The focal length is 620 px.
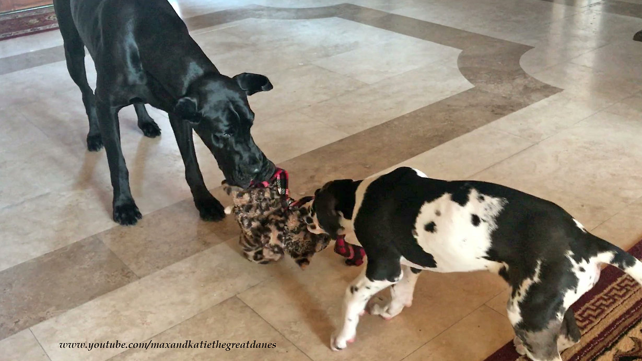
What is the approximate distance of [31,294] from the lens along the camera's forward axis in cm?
240

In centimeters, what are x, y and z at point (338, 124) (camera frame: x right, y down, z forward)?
(11, -33, 373)

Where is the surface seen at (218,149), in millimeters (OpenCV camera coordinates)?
(-378, -113, 2287)

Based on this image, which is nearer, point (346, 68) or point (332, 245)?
point (332, 245)

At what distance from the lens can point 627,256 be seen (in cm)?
163

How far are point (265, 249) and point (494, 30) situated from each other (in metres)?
3.82

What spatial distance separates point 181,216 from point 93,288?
58 cm

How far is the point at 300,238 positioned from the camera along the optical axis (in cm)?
232

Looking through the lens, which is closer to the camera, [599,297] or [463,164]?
[599,297]

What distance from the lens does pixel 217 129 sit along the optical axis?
7.32 feet

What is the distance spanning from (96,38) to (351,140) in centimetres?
145

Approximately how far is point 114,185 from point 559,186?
6.77 feet

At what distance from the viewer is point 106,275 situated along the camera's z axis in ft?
8.18

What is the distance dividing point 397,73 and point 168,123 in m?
1.67

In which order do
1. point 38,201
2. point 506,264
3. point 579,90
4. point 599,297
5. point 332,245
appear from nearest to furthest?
point 506,264 → point 599,297 → point 332,245 → point 38,201 → point 579,90

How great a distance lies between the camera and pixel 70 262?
2.59 metres

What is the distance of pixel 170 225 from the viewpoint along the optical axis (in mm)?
2807

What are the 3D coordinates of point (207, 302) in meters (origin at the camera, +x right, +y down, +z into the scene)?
(-0.42, 0.45, 2.29)

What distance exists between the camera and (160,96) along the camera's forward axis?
252 cm

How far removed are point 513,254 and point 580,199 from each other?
4.31ft

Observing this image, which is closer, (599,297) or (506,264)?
(506,264)

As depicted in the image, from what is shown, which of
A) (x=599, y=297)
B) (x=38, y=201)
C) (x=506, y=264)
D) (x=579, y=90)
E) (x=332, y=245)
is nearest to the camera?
(x=506, y=264)

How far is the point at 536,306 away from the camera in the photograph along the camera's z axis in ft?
5.40
